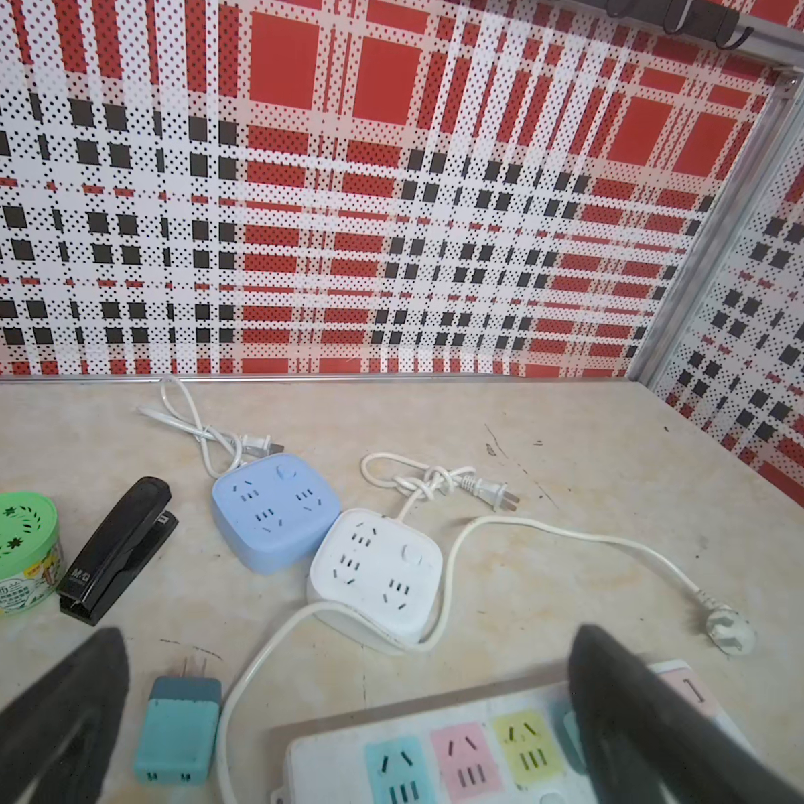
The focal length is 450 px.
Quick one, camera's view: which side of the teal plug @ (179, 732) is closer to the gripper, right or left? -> Right
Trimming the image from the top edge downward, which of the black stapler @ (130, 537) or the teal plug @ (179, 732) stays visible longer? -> The teal plug
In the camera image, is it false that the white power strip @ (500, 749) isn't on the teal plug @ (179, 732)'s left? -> No
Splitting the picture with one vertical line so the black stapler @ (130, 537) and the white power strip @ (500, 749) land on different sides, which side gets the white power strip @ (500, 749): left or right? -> Right
